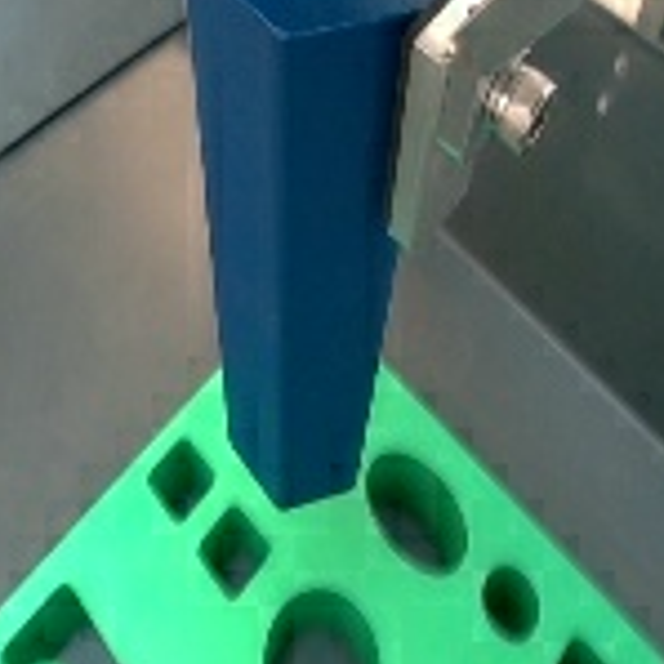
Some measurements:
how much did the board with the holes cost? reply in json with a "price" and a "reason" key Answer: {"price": null, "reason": "can't tell the price from a photo"}
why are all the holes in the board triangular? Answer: they aren't, some are round and some are square
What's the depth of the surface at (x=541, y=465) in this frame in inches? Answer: 16.7 inches
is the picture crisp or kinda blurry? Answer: it's a bit blurry and looks low-res.
